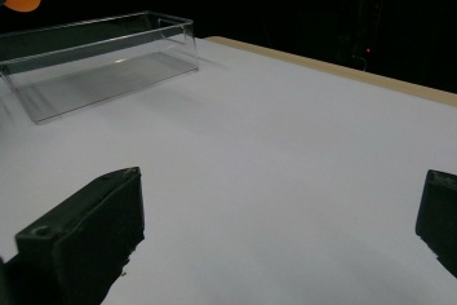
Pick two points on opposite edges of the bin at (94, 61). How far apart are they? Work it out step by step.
Real size ≈ 25.0 cm
Edge pixels: (6, 80), (195, 49)
Size in pixels = √((195 - 6)² + (80 - 49)²) = 192 px
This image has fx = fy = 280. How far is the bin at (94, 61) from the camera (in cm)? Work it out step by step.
Depth = focal length × real size / size in pixels = 280 × 25.0 / 192 = 36.5 cm
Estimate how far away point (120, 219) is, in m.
0.074
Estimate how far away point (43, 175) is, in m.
0.268
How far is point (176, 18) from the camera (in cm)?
44.7
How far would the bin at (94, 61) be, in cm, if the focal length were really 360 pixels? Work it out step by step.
Depth = focal length × real size / size in pixels = 360 × 25.0 / 192 = 46.9 cm
